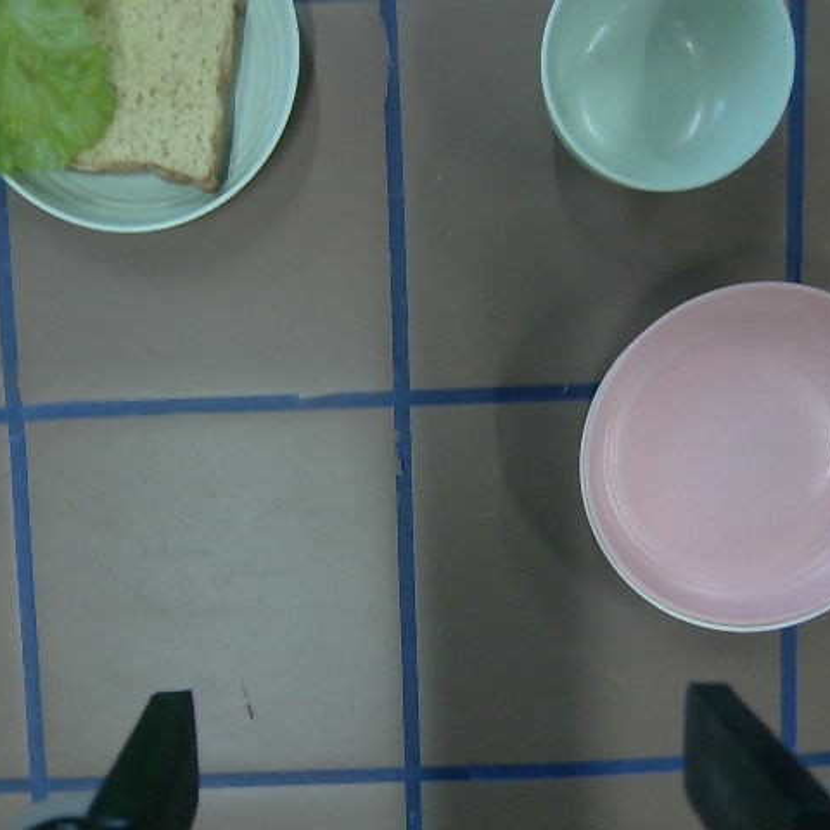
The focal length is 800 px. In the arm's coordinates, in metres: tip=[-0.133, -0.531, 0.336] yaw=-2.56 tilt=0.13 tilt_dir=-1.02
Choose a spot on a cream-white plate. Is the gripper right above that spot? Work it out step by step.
Cream-white plate: pixel (123, 203)
Going straight down, the gripper lands at: (396, 520)
Gap right in the image ~ -0.160 m
Gap up in the image ~ 0.199 m
Image right, in the arm's axes = (cos(yaw), sin(yaw)) = (cos(-2.56), sin(-2.56)) = (-0.836, -0.549)
Image up, in the arm's axes = (-sin(yaw), cos(yaw)) = (0.549, -0.836)
Move = gap right * image right + gap up * image up = -0.160 * (-0.836, -0.549) + 0.199 * (0.549, -0.836) = (0.243, -0.079) m
Target = tip + move = (-0.133, -0.531) + (0.243, -0.079) = (0.110, -0.610) m
Length of the move = sqrt(0.243**2 + (-0.079)**2) = 0.256 m
Lined up (within 0.02 m)? 0.256 >= 0.02, so no
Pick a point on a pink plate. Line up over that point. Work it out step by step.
Pink plate: pixel (751, 457)
Going straight down, the gripper lands at: (396, 520)
Gap right in the image ~ 0.220 m
Gap up in the image ~ 0.035 m
Image right, in the arm's axes = (cos(yaw), sin(yaw)) = (cos(-2.56), sin(-2.56)) = (-0.836, -0.549)
Image up, in the arm's axes = (-sin(yaw), cos(yaw)) = (0.549, -0.836)
Move = gap right * image right + gap up * image up = 0.220 * (-0.836, -0.549) + 0.035 * (0.549, -0.836) = (-0.165, -0.150) m
Target = tip + move = (-0.133, -0.531) + (-0.165, -0.150) = (-0.298, -0.681) m
Length of the move = sqrt((-0.165)**2 + (-0.150)**2) = 0.223 m
Lined up before the move (within 0.02 m)? 0.223 >= 0.02, so no
